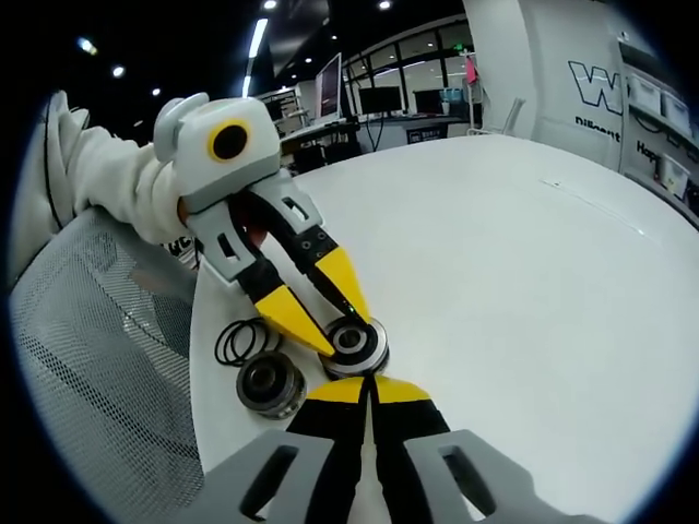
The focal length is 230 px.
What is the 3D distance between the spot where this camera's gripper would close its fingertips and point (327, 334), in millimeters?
33

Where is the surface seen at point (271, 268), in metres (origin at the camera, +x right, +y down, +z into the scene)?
(-0.051, 0.000, 0.125)

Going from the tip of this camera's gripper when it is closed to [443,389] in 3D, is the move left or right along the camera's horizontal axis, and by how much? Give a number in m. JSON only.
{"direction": "right", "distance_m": 0.043}

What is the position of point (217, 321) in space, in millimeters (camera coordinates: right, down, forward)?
(-135, 51, 186)

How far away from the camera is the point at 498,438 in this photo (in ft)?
0.26

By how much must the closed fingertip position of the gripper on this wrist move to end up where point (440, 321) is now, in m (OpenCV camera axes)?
(0.050, -0.026, 0.022)

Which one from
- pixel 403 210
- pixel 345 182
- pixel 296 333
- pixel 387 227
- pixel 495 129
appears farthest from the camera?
pixel 495 129

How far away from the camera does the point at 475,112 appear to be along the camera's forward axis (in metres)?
1.86

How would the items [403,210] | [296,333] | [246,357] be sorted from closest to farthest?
[296,333] → [246,357] → [403,210]

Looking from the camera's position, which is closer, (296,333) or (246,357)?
(296,333)

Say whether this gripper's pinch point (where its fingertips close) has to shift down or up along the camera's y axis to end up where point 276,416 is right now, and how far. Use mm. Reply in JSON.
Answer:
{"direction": "down", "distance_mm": 25}

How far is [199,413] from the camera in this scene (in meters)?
0.11

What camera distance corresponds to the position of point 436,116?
6.139ft

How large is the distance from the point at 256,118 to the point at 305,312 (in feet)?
0.39

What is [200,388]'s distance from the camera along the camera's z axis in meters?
0.13

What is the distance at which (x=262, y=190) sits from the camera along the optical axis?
0.15 metres

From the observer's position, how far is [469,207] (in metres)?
0.26

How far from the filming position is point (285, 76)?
3.67 m

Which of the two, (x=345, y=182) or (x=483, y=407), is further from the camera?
(x=345, y=182)

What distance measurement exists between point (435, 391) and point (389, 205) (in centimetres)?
24.6

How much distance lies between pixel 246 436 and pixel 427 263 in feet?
0.63

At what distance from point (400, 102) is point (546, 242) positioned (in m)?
2.95

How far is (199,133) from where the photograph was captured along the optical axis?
0.09 m

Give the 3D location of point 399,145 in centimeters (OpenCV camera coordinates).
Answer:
(36.4, -113.8, 191.7)

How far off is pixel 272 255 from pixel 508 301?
24.2 centimetres

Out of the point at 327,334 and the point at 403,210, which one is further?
the point at 403,210

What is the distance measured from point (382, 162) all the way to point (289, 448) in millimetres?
558
